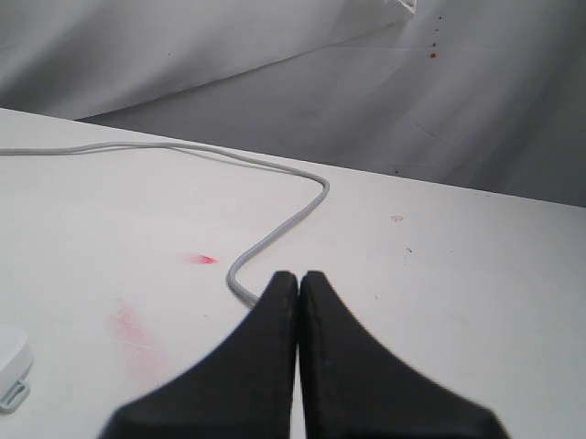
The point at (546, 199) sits 35.1 inches from the camera.
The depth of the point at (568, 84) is 31.1 inches.
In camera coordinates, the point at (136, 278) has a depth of 15.8 inches.
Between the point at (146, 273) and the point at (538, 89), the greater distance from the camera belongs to the point at (538, 89).
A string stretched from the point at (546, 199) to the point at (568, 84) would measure 8.9 inches.
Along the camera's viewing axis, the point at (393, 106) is 34.1 inches out.
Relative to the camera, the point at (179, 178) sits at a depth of 22.7 inches.
